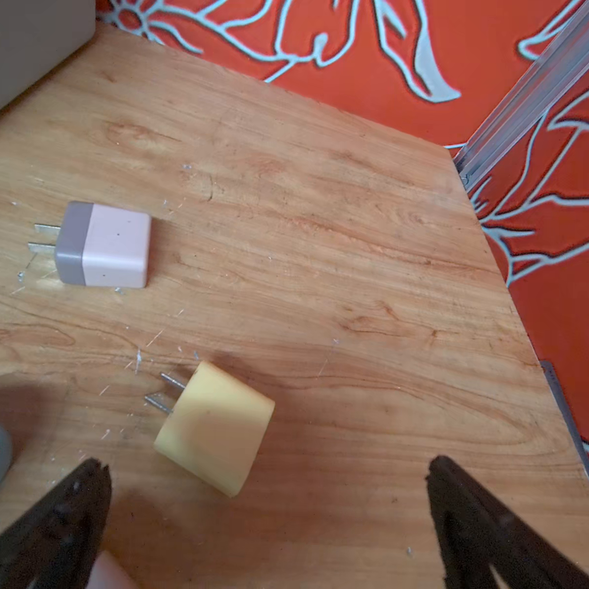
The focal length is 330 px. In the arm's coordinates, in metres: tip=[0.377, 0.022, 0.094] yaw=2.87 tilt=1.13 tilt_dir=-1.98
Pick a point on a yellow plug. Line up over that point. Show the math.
Yellow plug: pixel (213, 428)
Spot straight below the gripper: (218, 506)
Error right in the picture ≈ -0.009 m
Error up in the picture ≈ 0.025 m
Picture right, in the arm's axes = (cos(yaw), sin(yaw)) = (cos(2.87), sin(2.87)) = (-0.963, 0.268)
Picture up, in the arm's axes = (-sin(yaw), cos(yaw)) = (-0.268, -0.963)
Move = error right * picture right + error up * picture up = -0.009 * (-0.963, 0.268) + 0.025 * (-0.268, -0.963) = (0.002, -0.026) m
Goal = tip + move = (0.377, 0.022) + (0.002, -0.026) = (0.379, -0.004) m
Length of the move = sqrt(0.002^2 + (-0.026)^2) = 0.026 m
Already lined up (within 0.02 m)? 0.026 >= 0.02, so no
